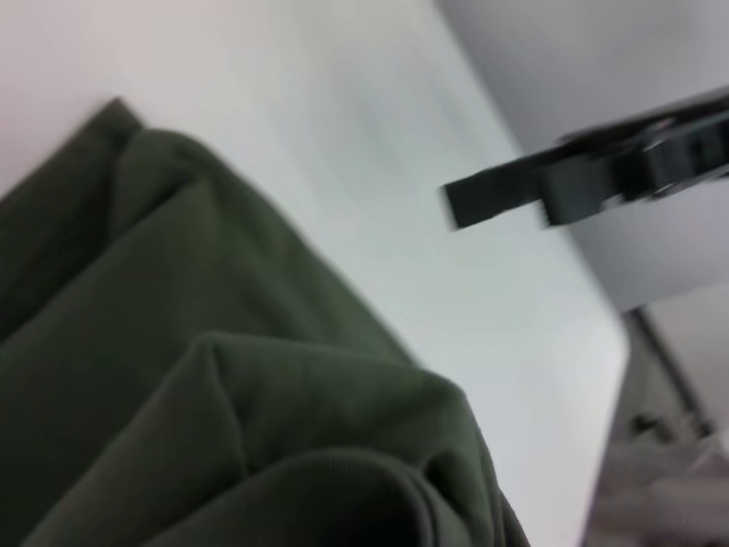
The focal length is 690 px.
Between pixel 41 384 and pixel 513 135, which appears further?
pixel 513 135

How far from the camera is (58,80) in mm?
275

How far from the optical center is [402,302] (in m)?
0.395

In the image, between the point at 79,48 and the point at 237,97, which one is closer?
the point at 79,48

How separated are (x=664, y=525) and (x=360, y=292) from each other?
105.6 cm

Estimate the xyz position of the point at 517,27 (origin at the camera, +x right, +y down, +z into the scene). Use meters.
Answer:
(0.134, -0.209, 0.584)

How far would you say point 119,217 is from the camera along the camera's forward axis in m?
0.268

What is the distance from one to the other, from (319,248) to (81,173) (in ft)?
0.419

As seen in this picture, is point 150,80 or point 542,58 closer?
point 150,80

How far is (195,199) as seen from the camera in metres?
0.293

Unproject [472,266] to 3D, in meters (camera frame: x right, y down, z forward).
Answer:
(0.078, -0.008, 0.471)

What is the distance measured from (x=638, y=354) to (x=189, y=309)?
8.491 ft

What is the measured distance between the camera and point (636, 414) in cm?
240.1

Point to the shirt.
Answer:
(228, 410)

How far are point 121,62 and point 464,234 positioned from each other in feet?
0.843

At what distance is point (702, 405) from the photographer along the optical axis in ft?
8.814

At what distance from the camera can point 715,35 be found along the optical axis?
0.525m

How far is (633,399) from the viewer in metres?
2.431
